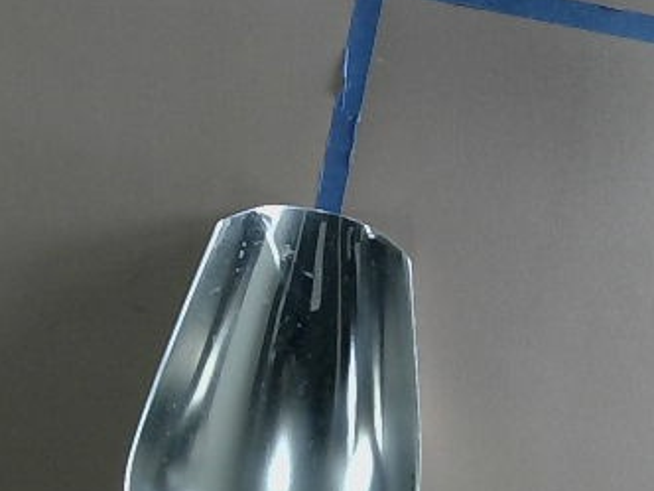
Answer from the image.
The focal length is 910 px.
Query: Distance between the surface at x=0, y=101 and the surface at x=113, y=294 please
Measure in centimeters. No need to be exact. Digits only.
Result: 8
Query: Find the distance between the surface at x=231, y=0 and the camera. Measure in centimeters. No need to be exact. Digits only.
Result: 35
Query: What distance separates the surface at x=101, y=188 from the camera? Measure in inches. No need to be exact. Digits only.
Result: 14
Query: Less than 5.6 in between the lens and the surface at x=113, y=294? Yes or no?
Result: no
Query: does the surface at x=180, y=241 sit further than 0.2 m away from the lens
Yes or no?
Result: yes
